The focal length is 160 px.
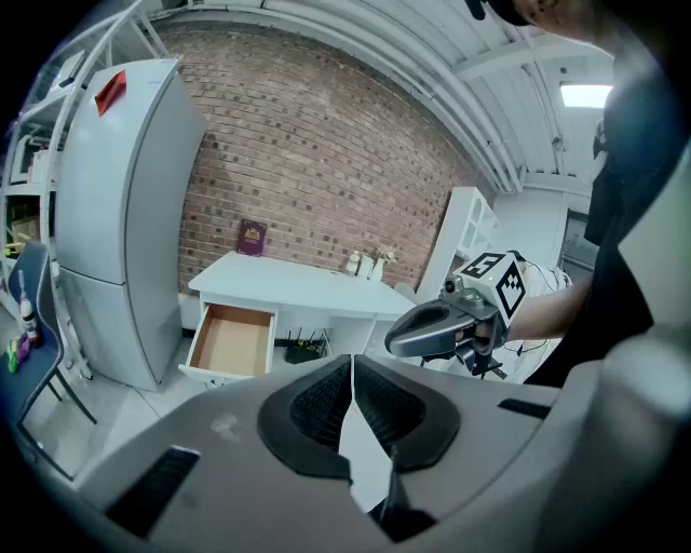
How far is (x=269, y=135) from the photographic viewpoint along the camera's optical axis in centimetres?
79.1

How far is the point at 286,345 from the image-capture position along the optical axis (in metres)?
1.272

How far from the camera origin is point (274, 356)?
3.738ft

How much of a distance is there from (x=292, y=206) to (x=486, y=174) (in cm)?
266.2

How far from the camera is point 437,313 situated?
0.686 ft

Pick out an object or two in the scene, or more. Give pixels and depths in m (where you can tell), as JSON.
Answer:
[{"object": "drawer", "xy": [231, 339], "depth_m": 0.597}, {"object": "grey fridge", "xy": [118, 215]}]

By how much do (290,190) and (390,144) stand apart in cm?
91.3

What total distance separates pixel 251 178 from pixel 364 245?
0.965m

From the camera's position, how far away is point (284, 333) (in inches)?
47.82

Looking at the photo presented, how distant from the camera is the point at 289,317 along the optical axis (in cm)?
116.4

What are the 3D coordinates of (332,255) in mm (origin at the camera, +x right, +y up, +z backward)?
(-131, 166, -1260)

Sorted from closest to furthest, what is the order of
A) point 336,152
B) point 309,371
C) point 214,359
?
point 309,371 → point 214,359 → point 336,152

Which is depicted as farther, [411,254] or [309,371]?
[411,254]

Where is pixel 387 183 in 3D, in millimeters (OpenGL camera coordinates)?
(317, 780, -1232)

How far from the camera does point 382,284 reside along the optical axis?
1.374 meters

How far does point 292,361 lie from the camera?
115.4cm

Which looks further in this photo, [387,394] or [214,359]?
[214,359]

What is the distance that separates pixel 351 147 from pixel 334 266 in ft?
3.032
